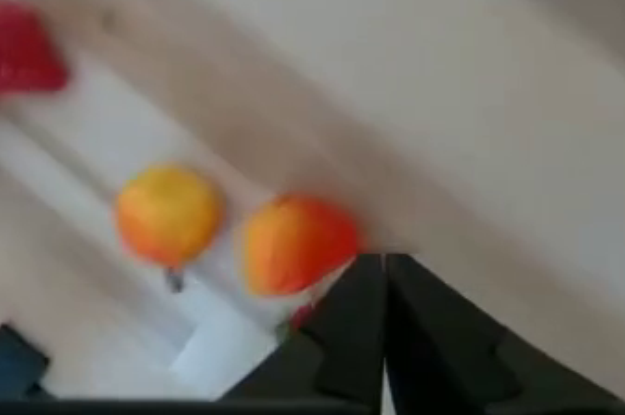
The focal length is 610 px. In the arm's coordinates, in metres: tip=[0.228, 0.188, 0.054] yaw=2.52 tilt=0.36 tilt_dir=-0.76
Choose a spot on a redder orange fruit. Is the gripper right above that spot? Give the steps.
Redder orange fruit: at (297, 241)
Spot straight below the gripper: (449, 172)
Offset right in the picture ≈ -0.037 m
Offset up in the picture ≈ -0.018 m
Picture right, in the arm's axes = (cos(yaw), sin(yaw)) = (cos(2.52), sin(2.52)) = (-0.813, 0.582)
Picture up, in the arm's axes = (-sin(yaw), cos(yaw)) = (-0.582, -0.813)
Move = offset right * picture right + offset up * picture up = -0.037 * (-0.813, 0.582) + (-0.018) * (-0.582, -0.813) = (0.041, -0.007) m
Target = tip + move = (0.228, 0.188) + (0.041, -0.007) = (0.269, 0.181) m
Distance to move = sqrt(0.041^2 + (-0.007)^2) = 0.042 m
Lined up (within 0.02 m)? 0.042 >= 0.02, so no
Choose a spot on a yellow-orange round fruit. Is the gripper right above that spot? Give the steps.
Yellow-orange round fruit: at (169, 215)
Spot straight below the gripper: (449, 172)
Offset right in the picture ≈ -0.079 m
Offset up in the picture ≈ -0.016 m
Picture right, in the arm's axes = (cos(yaw), sin(yaw)) = (cos(2.52), sin(2.52)) = (-0.813, 0.582)
Picture up, in the arm's axes = (-sin(yaw), cos(yaw)) = (-0.582, -0.813)
Move = offset right * picture right + offset up * picture up = -0.079 * (-0.813, 0.582) + (-0.016) * (-0.582, -0.813) = (0.074, -0.033) m
Target = tip + move = (0.228, 0.188) + (0.074, -0.033) = (0.302, 0.155) m
Distance to move = sqrt(0.074^2 + (-0.033)^2) = 0.081 m
Lined up (within 0.02 m)? 0.081 >= 0.02, so no
